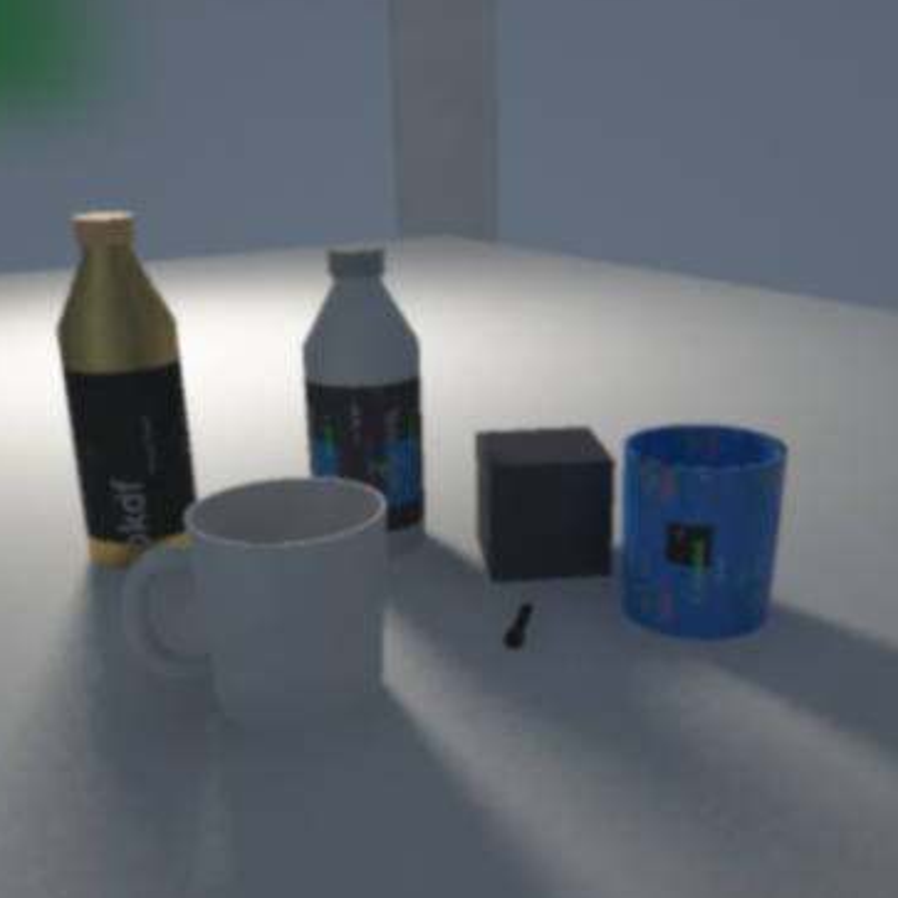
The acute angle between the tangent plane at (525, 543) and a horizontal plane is 90 degrees.
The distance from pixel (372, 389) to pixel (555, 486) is 10.7 cm.
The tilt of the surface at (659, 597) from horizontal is 88 degrees.
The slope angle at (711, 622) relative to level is 88 degrees.
